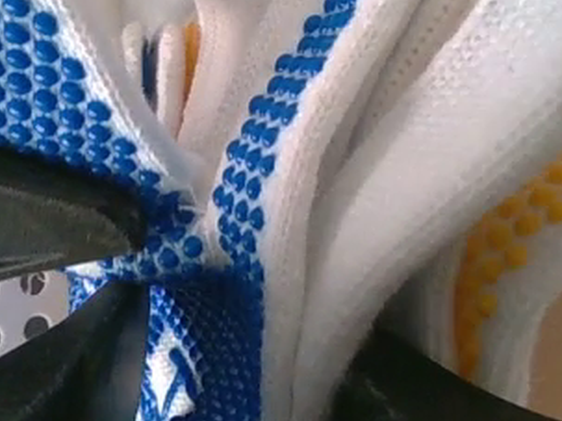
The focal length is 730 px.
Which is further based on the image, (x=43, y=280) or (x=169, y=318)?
(x=43, y=280)

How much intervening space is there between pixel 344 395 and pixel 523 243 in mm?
30

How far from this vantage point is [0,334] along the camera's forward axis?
21.3 cm

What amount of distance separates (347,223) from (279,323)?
0.017 metres

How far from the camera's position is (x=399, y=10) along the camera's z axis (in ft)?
0.329

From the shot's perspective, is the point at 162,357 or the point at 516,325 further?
the point at 162,357

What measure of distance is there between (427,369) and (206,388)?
1.41 inches

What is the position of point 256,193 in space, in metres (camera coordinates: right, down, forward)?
(-0.003, -0.002, 0.101)

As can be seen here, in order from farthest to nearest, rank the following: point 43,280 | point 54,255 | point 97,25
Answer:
point 43,280, point 54,255, point 97,25

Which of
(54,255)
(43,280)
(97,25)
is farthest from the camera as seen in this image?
(43,280)

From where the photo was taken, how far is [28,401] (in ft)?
0.255

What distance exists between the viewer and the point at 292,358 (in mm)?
102

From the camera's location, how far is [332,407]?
93 millimetres

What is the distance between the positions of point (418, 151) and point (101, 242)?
0.162ft

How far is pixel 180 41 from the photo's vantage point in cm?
18.8

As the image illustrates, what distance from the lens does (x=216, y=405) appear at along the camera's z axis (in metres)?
0.110

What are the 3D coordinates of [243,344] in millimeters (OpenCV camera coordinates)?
(-5, 19, 105)

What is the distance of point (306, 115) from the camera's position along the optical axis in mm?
99

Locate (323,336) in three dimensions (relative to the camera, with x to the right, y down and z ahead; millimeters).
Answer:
(6, 17, 101)

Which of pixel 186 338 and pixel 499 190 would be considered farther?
pixel 186 338

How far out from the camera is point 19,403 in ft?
0.252

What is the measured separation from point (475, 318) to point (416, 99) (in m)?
0.031

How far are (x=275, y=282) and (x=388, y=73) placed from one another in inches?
1.34
